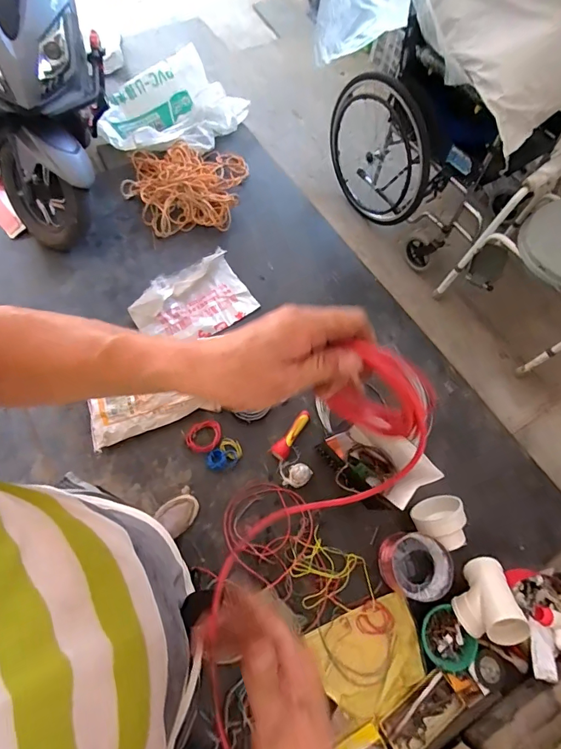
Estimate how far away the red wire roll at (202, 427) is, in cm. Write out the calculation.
Opposite edges: (184, 436), (222, 436)
Real size: about 13.3 cm
Size in pixels = 222 - 184 = 38 px
Focal length: about 410 px
Depth = focal length * real size / size in pixels = 410 * 13.3 / 38 = 143.5 cm
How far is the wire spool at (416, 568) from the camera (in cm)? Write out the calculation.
Opposite edges: (378, 568), (454, 568)
Real size: about 23.6 cm
Size in pixels = 454 - 378 = 76 px
Depth = focal length * real size / size in pixels = 410 * 23.6 / 76 = 127.3 cm
